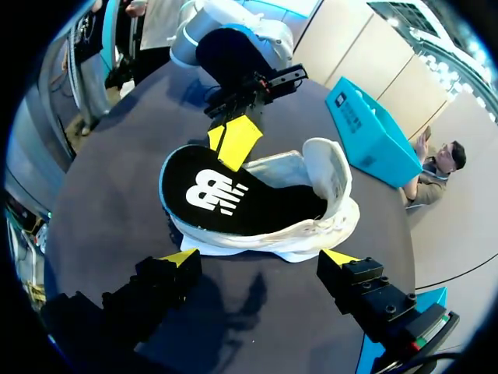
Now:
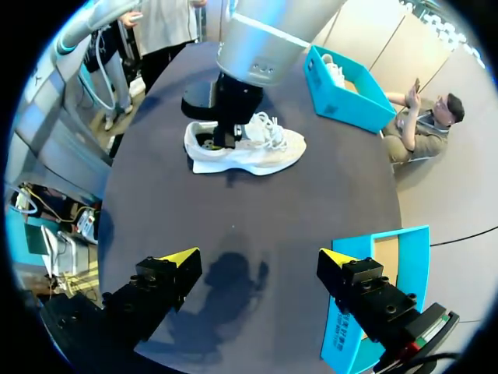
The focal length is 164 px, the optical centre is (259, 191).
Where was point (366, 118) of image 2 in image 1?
[394, 172]
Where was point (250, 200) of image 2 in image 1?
[278, 300]
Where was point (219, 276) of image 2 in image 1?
out of view
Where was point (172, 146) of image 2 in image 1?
[143, 184]
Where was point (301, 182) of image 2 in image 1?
hidden
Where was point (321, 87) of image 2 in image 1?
[360, 131]
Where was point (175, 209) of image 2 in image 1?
hidden
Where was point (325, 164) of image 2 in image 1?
[363, 233]
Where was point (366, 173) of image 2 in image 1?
[393, 237]
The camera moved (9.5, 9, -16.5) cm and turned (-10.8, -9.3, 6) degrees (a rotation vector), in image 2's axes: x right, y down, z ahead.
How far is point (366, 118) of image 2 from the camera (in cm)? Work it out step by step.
Same point in image 1: (394, 172)
Lens distortion: too large to triangulate
Depth by eye ≈ 46.7 cm
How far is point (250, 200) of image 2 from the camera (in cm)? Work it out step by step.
Same point in image 1: (278, 300)
Lens distortion: too large to triangulate
Depth by eye ≈ 37.7 cm
